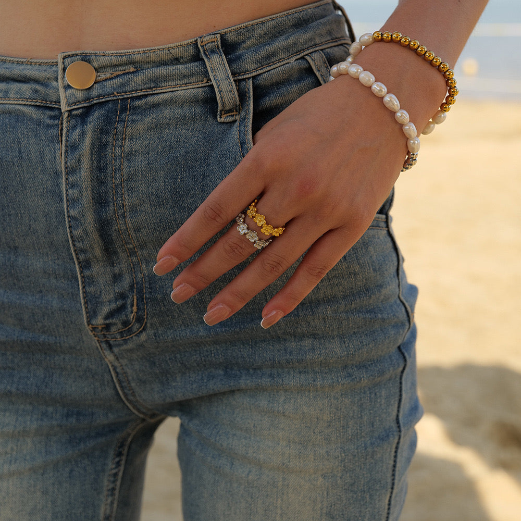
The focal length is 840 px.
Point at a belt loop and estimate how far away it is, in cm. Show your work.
Position in the image: (220, 78)
Edge pixels: (208, 34), (233, 121)
Apparent span = sqrt((233 - 208)**2 + (121 - 34)**2) = 91 px
Real span ~ 5.4 cm
Depth = focal length * real span / apparent span = 840 * 5.4 / 91 = 49.8 cm
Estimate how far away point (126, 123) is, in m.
0.51
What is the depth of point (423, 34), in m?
0.51
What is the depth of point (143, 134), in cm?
50.7
